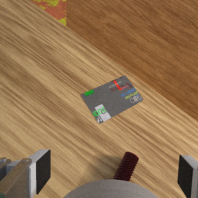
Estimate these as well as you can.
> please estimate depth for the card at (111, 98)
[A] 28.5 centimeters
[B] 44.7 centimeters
[A] 28.5 centimeters
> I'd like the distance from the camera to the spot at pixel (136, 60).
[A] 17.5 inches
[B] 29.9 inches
[B] 29.9 inches
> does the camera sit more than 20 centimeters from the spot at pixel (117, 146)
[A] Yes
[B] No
[A] Yes
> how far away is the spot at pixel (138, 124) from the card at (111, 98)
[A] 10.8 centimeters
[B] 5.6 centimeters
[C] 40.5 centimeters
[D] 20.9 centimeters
[B] 5.6 centimeters
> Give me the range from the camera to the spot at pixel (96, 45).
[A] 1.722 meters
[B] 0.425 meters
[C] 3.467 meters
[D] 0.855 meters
[D] 0.855 meters
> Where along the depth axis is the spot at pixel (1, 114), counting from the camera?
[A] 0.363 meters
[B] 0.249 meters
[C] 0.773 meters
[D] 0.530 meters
[B] 0.249 meters
